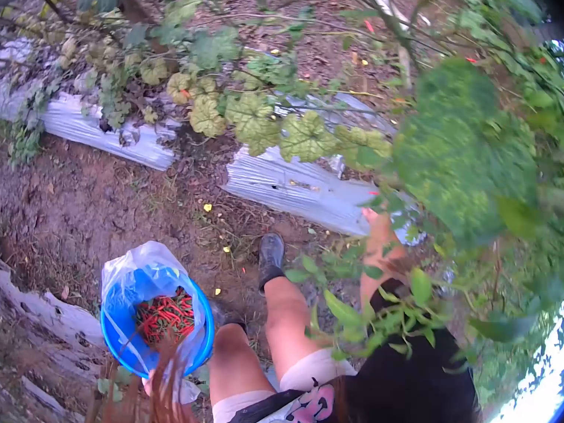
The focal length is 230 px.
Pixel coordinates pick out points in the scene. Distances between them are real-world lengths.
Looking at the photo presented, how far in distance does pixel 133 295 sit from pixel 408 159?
54.0cm

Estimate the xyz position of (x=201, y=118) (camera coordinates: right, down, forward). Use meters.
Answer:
(-0.164, -0.191, 0.420)

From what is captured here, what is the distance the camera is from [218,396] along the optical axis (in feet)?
1.376

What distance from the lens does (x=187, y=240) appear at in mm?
929

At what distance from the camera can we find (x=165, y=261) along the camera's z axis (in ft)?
1.357

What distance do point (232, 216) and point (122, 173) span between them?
0.523 metres

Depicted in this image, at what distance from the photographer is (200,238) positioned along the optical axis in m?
0.932

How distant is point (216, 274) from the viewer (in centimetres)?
97.9

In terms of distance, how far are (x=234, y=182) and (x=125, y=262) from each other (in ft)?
1.879

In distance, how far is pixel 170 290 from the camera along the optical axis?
0.482 metres

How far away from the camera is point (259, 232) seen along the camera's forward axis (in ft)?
3.134

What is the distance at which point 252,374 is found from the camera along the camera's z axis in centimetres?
49.1

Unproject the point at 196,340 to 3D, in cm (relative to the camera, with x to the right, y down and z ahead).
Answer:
(-17.8, 27.5, 40.2)

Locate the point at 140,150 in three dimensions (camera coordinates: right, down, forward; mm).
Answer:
(-542, -237, 735)

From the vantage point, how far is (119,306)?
0.367 meters
